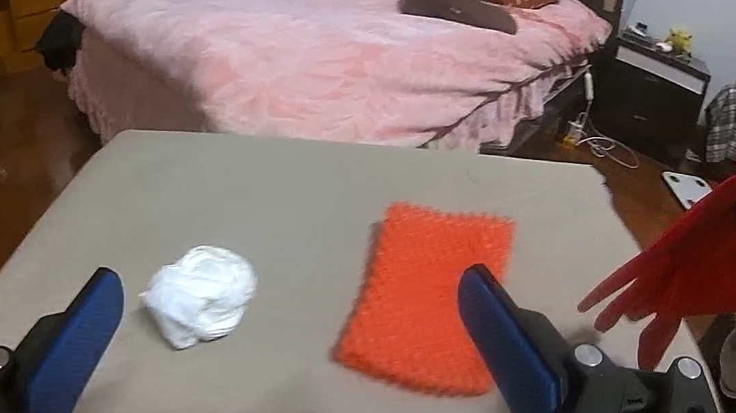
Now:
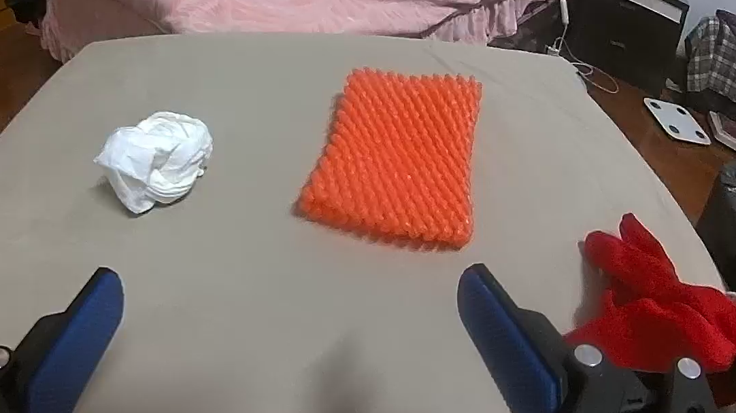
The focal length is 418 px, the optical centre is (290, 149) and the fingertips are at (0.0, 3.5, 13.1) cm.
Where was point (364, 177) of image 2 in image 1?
[399, 329]
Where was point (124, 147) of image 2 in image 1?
[172, 292]
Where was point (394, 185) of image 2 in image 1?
[426, 337]
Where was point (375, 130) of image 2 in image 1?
[411, 274]
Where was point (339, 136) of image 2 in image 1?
[376, 281]
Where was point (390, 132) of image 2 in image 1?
[426, 277]
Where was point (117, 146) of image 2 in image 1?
[165, 290]
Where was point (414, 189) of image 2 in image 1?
[444, 342]
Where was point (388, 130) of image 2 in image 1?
[423, 274]
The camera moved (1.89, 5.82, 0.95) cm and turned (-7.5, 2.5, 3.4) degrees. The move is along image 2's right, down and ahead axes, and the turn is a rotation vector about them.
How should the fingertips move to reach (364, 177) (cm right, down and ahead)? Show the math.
Match in image 1: (399, 329)
Lens distortion: too large to triangulate
Estimated depth: about 23.7 cm
Right of the camera = (x - centre x) * depth / focal length = (364 - 290) * 23.7 / 418 = 4.2 cm
Down from the camera = (y - centre y) * depth / focal length = (177 - 149) * 23.7 / 418 = 1.6 cm
From the fingertips = (right, down, depth) - fingertips = (4.2, 1.6, 23.7) - (0.0, 3.5, 13.1) = (4.2, -1.9, 10.6) cm
Between the fingers? no
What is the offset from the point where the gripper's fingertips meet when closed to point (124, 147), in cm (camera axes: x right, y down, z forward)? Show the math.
Match in image 1: (172, 292)
Lens distortion: too large to triangulate
Estimated depth: about 22.3 cm
Right of the camera: about -9.4 cm
Down from the camera: about -0.1 cm
From the fingertips = (right, down, depth) - fingertips = (-9.4, -0.1, 22.3) - (0.0, 3.5, 13.1) = (-9.4, -3.6, 9.2) cm
Between the fingers? no
